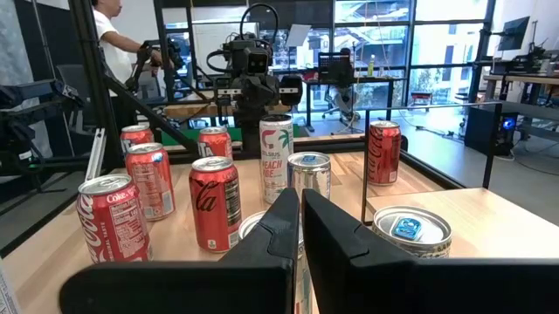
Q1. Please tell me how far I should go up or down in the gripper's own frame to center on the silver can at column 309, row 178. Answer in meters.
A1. The up/down move of the end effector in its own frame that lines it up with the silver can at column 309, row 178 is 0.080 meters down.

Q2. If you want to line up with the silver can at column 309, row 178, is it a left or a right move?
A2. Looks like right.

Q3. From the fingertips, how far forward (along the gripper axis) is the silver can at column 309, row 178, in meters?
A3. Roughly 0.196 meters ahead of the tips.

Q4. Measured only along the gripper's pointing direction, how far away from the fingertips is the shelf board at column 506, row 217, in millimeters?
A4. 216 millimeters more.

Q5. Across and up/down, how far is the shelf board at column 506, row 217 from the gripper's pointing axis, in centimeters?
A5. In the gripper's own frame, pointing the fingers straight at the shelf board at column 506, row 217 calls for a shift of 28.4 centimeters right and 14.6 centimeters down.

